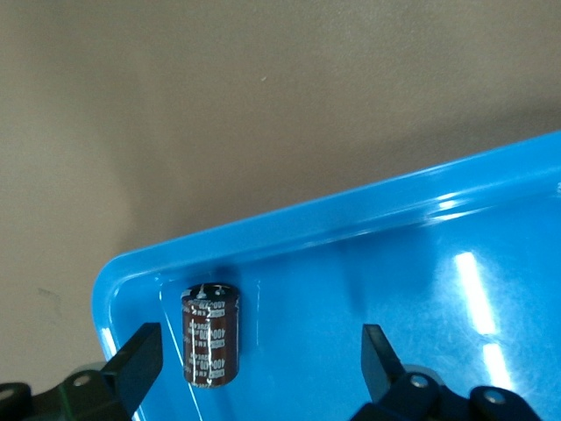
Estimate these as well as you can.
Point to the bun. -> No bun in view
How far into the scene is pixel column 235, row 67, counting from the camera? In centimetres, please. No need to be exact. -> 17 cm
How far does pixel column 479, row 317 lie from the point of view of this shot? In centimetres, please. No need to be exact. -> 16 cm
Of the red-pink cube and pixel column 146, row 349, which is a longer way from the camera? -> No red-pink cube in view
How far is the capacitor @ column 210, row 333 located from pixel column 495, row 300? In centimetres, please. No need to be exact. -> 13 cm
